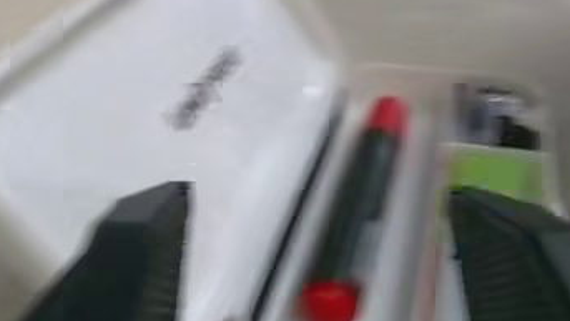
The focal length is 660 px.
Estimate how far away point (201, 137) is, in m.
0.229
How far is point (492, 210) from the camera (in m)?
0.089
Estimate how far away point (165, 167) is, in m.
0.209
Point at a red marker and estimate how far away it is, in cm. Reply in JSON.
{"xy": [339, 270], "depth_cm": 20.6}
